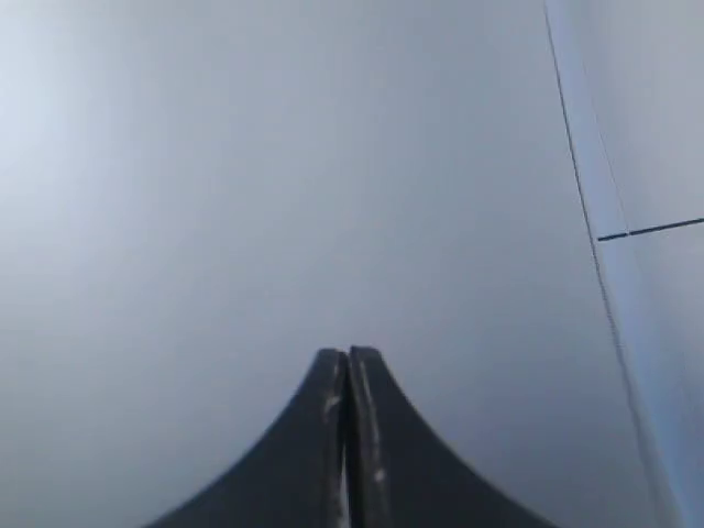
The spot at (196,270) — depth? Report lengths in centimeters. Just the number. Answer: 64.3
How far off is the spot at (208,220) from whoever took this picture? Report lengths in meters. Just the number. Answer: 0.652
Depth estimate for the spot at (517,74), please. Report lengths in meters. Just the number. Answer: 0.759
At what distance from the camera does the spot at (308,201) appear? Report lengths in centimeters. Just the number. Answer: 68.0
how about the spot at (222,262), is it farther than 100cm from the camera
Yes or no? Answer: No.
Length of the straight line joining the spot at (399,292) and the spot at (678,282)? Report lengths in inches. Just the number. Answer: 15.0
